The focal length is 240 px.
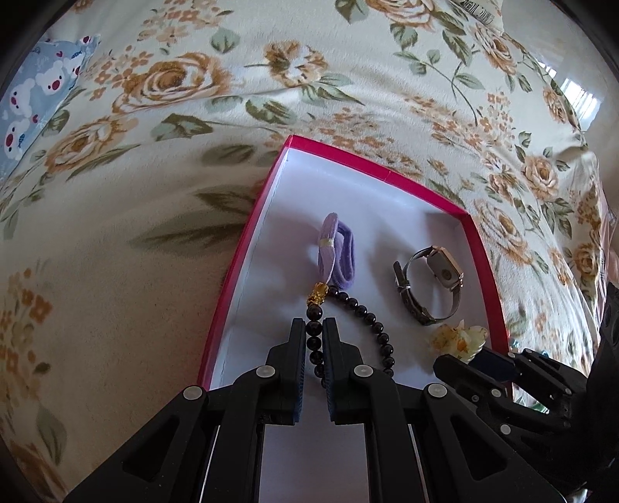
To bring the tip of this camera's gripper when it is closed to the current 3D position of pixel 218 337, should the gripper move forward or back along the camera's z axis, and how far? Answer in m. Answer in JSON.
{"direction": "back", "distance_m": 0.036}

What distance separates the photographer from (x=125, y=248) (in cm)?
12.4

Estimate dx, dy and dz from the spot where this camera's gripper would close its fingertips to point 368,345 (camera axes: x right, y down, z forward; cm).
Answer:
(3.4, 1.5, 0.8)

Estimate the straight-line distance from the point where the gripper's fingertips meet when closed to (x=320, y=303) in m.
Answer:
0.016

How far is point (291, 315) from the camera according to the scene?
0.134 meters

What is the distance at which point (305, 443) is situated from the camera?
9.8 cm

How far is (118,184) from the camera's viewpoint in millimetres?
152

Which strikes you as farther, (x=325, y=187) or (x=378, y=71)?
(x=378, y=71)

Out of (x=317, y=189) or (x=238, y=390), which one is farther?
(x=317, y=189)

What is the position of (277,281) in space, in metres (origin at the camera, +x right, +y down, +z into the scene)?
(-0.021, 0.010, 0.141)

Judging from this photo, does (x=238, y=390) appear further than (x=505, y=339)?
No

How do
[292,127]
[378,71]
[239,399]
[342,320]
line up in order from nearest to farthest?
[239,399] → [342,320] → [292,127] → [378,71]

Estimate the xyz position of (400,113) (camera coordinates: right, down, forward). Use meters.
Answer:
(0.151, -0.262, 0.333)

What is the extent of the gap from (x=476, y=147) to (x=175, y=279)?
559 millimetres

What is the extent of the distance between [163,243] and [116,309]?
2.09 inches

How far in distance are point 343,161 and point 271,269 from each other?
12.3 cm

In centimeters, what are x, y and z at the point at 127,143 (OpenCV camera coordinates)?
(-20.9, -13.7, 18.0)

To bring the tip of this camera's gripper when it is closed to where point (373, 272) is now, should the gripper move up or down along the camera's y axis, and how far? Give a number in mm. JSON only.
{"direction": "up", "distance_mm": 29}

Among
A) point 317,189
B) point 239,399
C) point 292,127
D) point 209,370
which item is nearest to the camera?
point 239,399

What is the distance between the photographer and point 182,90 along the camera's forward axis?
227mm

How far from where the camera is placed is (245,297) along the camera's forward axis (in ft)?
0.427

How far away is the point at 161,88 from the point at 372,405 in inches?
16.04

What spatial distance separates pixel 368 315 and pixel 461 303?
0.102 metres

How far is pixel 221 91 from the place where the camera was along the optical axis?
24.4 centimetres

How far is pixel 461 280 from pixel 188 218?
210mm

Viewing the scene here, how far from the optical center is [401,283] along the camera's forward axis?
16.4 cm

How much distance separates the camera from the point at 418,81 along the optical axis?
297 millimetres
